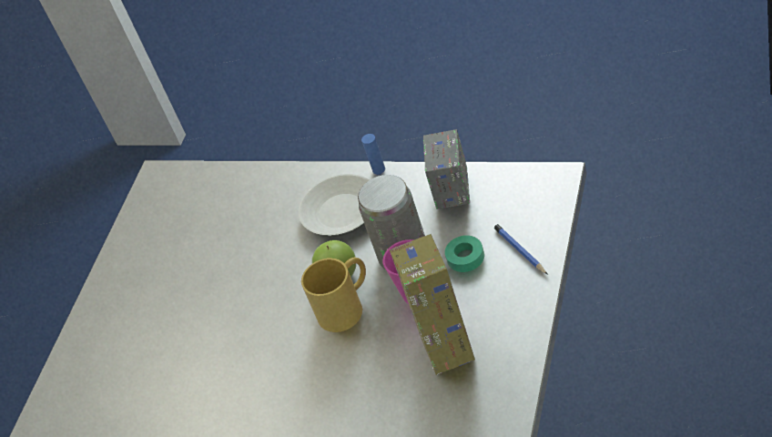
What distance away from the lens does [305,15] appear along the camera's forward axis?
389.5 centimetres

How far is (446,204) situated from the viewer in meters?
2.209

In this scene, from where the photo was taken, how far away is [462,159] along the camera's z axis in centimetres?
221.5

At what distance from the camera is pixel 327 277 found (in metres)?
2.099

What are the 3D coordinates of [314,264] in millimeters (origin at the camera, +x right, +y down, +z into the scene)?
(-114, 74, 2070)

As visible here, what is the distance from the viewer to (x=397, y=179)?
206.8cm

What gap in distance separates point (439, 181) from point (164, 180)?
1.887 feet

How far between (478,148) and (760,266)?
804mm

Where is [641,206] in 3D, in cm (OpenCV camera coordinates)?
(60.5, -2.9, 306.2)

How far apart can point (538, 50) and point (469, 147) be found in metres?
0.394

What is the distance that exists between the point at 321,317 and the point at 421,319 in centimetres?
23.9

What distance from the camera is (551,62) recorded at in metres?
3.485

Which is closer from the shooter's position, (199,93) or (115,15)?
(115,15)

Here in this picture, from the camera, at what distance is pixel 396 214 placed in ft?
6.697

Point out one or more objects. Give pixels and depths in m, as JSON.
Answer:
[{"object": "box", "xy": [446, 169], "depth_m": 2.150}]

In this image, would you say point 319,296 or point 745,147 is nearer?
point 319,296

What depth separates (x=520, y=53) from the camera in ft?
11.618

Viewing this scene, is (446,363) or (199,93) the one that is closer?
(446,363)
